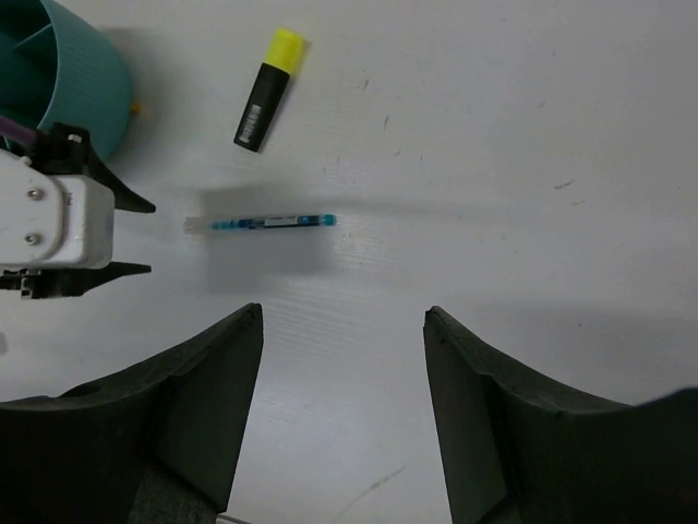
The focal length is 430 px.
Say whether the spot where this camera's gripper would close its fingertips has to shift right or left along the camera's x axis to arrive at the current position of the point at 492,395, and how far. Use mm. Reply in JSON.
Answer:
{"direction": "right", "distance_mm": 29}

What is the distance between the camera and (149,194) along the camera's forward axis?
0.409 m

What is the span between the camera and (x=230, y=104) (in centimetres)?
38.9

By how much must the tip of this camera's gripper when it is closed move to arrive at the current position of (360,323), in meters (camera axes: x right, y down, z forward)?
(0.007, 0.036, 0.213)

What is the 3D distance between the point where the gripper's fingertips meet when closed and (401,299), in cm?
21.0

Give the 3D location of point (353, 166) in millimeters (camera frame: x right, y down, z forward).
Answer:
(-4, -78, 363)

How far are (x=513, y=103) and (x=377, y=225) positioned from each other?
144 millimetres

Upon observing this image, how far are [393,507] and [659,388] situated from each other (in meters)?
0.228

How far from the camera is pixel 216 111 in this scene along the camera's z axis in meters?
0.393

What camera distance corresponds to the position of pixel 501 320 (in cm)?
33.7

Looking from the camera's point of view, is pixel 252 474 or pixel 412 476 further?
pixel 252 474

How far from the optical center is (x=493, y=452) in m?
0.072

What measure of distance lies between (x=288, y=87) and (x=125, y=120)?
157 mm

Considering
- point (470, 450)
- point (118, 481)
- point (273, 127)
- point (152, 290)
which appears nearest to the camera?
point (118, 481)

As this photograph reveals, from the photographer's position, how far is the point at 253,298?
0.385 m

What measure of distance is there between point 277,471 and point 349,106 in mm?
326

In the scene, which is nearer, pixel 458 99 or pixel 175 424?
pixel 175 424

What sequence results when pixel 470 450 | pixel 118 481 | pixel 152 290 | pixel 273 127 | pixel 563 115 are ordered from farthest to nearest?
pixel 152 290 → pixel 273 127 → pixel 563 115 → pixel 470 450 → pixel 118 481

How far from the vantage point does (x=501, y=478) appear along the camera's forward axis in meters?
0.067

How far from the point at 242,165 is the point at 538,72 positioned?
25.8 centimetres

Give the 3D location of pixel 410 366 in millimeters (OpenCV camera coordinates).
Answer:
(43, 88, 353)

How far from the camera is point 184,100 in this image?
40.0cm

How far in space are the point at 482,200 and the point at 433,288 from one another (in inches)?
3.18

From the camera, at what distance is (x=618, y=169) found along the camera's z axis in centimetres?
31.8

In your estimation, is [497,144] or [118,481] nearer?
[118,481]

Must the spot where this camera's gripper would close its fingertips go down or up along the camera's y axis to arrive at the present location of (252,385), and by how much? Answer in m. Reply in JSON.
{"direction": "down", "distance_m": 0.021}

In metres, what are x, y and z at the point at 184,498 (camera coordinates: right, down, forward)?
(-0.035, 0.048, 0.085)
